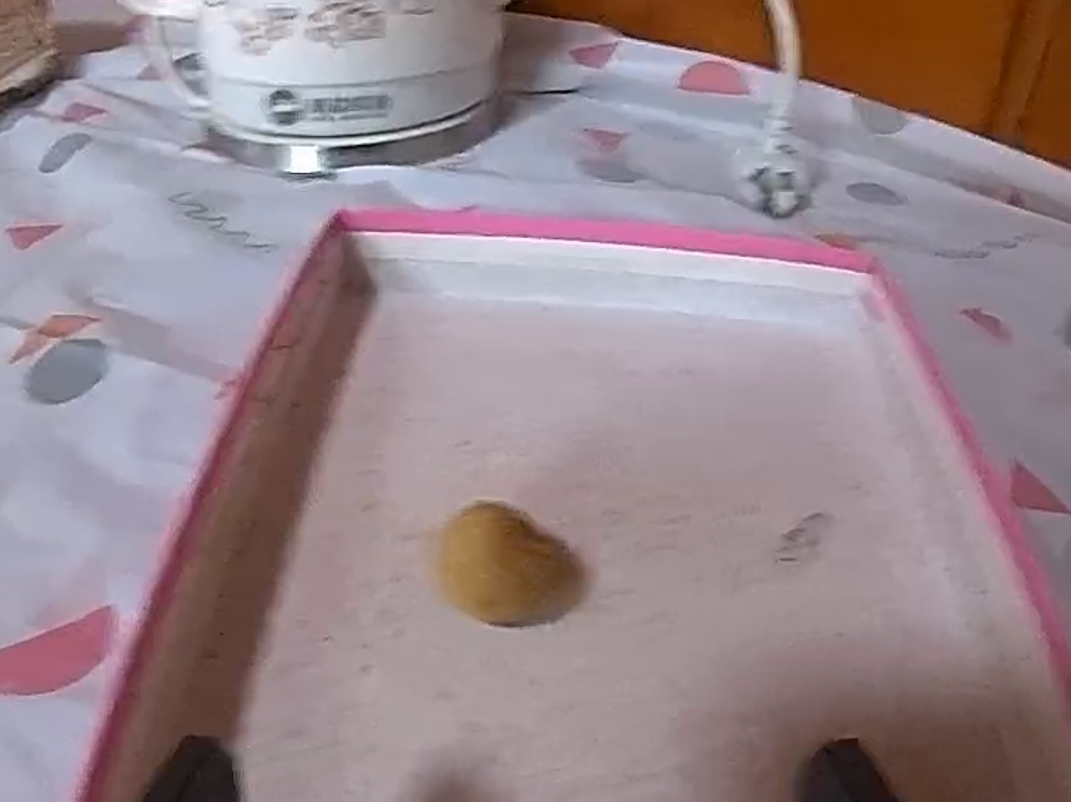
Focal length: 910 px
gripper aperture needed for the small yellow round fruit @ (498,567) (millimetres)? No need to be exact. 23 millimeters.
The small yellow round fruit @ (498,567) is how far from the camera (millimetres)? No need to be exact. 190 millimeters.
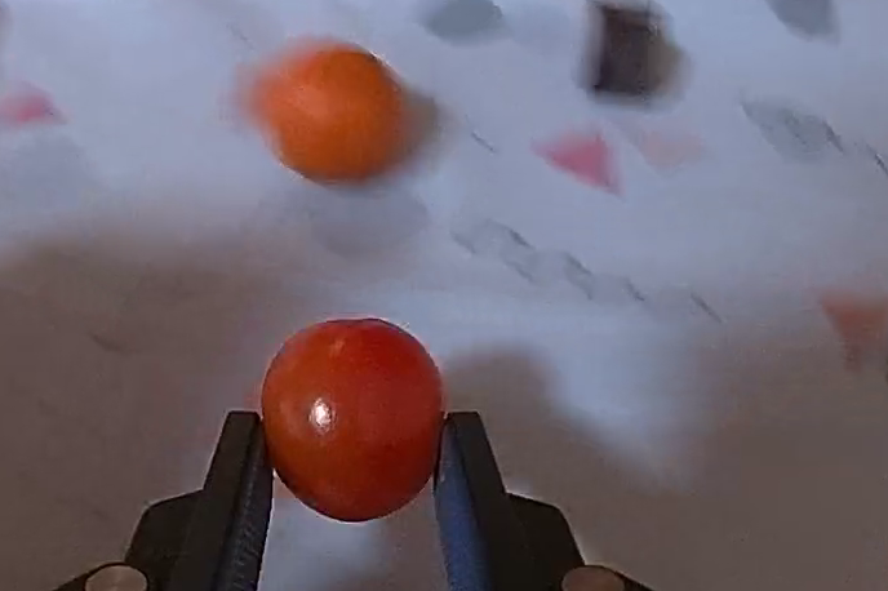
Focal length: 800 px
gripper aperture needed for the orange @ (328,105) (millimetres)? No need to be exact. 41 millimeters.
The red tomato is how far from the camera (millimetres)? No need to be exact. 114 millimeters.
